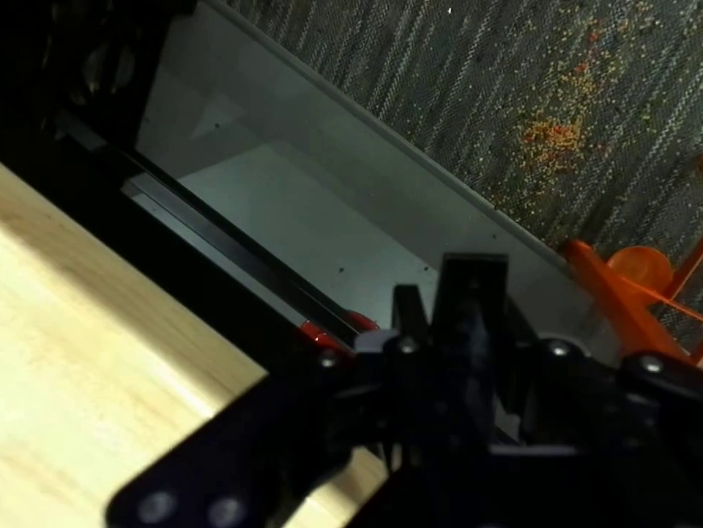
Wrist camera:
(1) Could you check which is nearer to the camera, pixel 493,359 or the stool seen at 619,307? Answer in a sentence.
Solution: Between pixel 493,359 and the stool seen at 619,307, the lens is nearest to pixel 493,359.
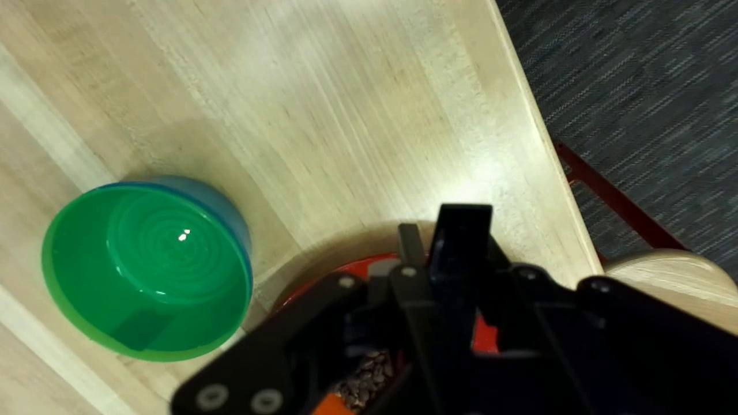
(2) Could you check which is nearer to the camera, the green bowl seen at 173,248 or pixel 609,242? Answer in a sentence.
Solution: Between the green bowl seen at 173,248 and pixel 609,242, the lens is nearest to the green bowl seen at 173,248.
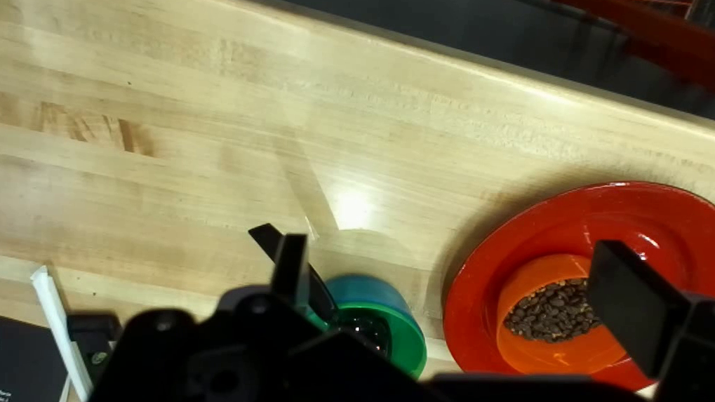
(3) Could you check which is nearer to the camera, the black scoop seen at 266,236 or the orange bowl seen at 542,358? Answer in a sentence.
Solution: Between the black scoop seen at 266,236 and the orange bowl seen at 542,358, the lens is nearest to the black scoop.
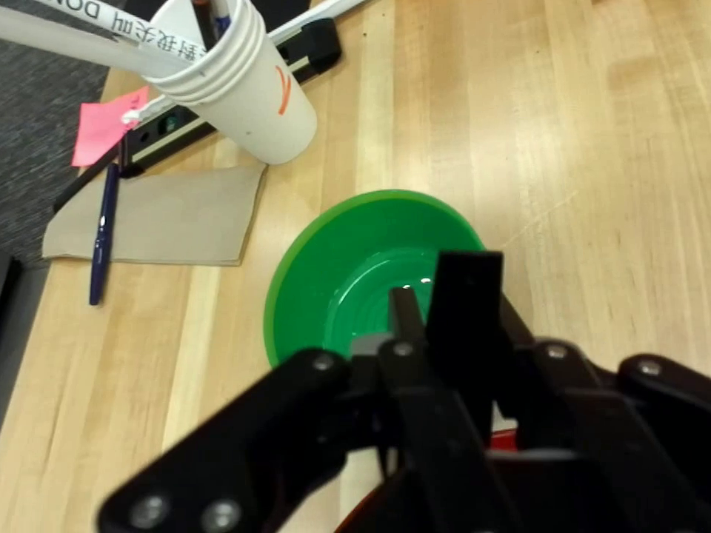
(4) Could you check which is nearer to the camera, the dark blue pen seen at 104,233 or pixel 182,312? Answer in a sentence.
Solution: Between the dark blue pen seen at 104,233 and pixel 182,312, the lens is nearest to pixel 182,312.
